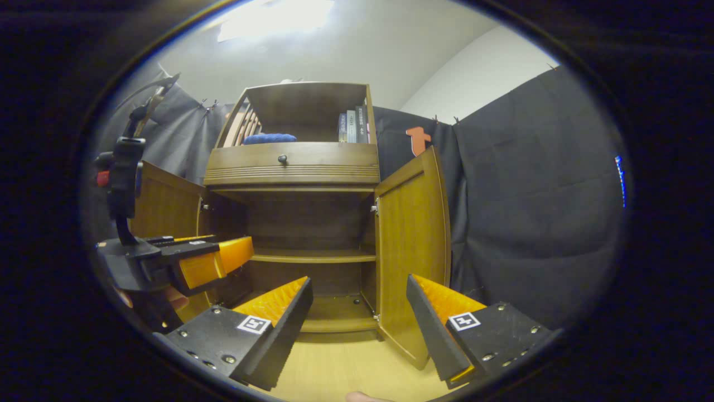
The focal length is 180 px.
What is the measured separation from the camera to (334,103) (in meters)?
0.739

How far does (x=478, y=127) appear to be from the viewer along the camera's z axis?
3.197ft

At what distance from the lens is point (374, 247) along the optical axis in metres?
0.541

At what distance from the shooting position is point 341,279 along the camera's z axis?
0.822 meters

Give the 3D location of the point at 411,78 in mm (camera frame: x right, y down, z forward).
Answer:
(710, -1886, 1710)

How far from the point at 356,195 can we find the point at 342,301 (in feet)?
1.885

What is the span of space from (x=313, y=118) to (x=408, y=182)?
0.780 metres

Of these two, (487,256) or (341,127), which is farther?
(487,256)

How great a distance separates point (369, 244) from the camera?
61.3 centimetres

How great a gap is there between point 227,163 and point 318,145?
0.288 metres

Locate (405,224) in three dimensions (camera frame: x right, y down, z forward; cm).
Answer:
(9.4, 4.4, 34.4)

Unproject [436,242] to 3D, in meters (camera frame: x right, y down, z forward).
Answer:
(0.117, 0.062, 0.243)

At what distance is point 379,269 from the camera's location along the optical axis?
0.473 metres

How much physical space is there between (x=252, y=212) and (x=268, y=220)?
0.322 feet

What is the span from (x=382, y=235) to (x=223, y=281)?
23.35 inches

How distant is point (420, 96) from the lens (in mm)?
1847

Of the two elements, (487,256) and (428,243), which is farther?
(487,256)

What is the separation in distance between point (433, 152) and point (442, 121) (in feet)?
5.193

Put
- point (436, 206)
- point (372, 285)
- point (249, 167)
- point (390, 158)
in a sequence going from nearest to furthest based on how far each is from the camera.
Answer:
point (436, 206) < point (249, 167) < point (372, 285) < point (390, 158)

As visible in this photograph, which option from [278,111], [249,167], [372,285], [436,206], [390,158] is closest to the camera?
[436,206]

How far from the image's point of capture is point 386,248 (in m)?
0.437

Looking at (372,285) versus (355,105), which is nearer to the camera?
(372,285)

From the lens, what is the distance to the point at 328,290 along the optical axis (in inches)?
31.71
